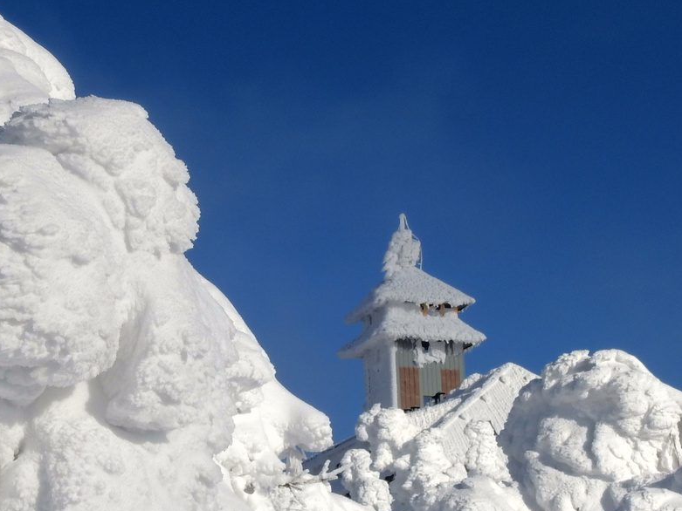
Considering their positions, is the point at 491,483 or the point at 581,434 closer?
the point at 491,483

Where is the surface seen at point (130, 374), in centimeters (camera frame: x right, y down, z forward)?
(-79, 45, 432)

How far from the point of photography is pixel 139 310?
438cm

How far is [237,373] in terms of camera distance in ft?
17.9

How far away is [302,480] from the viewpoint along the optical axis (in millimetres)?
9080

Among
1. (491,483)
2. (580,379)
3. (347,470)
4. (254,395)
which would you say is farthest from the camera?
(347,470)

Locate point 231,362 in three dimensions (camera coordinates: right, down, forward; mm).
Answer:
(-492, 484, 5165)

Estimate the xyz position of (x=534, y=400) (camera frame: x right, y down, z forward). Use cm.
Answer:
(248, 186, 1457)

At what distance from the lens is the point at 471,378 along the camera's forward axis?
26445 mm

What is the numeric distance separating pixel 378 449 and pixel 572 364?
17.2 ft

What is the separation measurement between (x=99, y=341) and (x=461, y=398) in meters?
21.5

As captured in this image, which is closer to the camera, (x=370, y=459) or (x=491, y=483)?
(x=491, y=483)

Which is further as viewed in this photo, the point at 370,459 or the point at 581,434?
the point at 370,459

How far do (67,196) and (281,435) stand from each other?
154 inches

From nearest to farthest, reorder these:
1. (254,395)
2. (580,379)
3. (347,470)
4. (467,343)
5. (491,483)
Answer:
1. (254,395)
2. (491,483)
3. (580,379)
4. (347,470)
5. (467,343)

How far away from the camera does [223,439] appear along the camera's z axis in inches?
184

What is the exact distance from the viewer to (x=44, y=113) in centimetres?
440

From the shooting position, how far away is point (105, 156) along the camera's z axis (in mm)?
4442

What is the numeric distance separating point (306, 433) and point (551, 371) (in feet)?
23.9

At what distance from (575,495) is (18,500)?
9.95 m

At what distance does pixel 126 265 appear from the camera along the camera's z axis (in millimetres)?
4401

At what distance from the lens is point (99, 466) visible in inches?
166

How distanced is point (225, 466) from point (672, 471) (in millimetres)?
7125
